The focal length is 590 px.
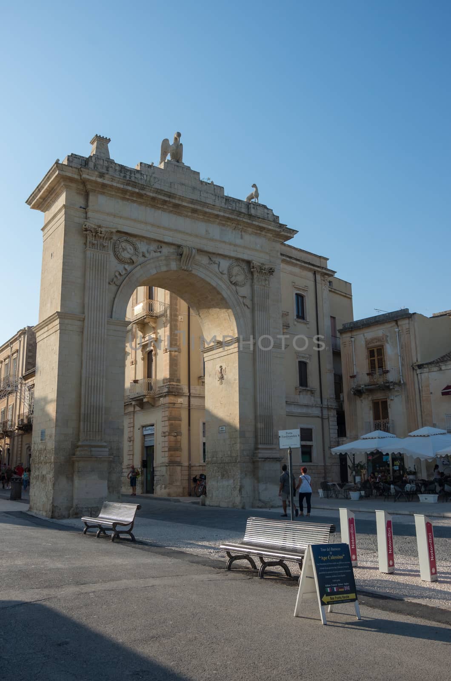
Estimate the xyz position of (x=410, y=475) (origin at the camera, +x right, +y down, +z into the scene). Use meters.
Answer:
(8.75, 6.37, 27.84)

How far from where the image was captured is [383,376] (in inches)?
1287

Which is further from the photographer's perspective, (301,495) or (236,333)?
(236,333)

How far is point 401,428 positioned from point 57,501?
20.2 metres

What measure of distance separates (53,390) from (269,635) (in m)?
14.0

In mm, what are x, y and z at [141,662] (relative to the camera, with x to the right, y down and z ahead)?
(-687, 2647, 4832)

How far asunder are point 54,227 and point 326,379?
20.3 m

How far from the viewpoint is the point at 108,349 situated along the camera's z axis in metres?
19.2

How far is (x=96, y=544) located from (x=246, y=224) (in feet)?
48.5

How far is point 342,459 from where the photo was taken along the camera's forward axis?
35.0 metres

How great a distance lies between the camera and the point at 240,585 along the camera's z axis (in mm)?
7988

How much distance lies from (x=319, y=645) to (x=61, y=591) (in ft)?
11.7

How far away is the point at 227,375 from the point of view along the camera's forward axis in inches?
901

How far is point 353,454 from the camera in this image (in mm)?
29984

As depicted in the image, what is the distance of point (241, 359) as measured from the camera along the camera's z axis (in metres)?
22.5

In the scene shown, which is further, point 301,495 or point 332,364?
point 332,364

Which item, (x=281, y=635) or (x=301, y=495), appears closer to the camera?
(x=281, y=635)

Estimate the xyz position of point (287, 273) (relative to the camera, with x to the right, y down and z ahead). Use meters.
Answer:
(3.67, -3.97, 34.88)

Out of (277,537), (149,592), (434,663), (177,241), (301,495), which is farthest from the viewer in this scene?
(177,241)

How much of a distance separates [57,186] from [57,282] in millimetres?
3321

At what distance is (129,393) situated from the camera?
3378cm

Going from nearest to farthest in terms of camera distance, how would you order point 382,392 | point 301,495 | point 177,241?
point 301,495
point 177,241
point 382,392

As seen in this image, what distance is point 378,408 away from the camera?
33.1 metres
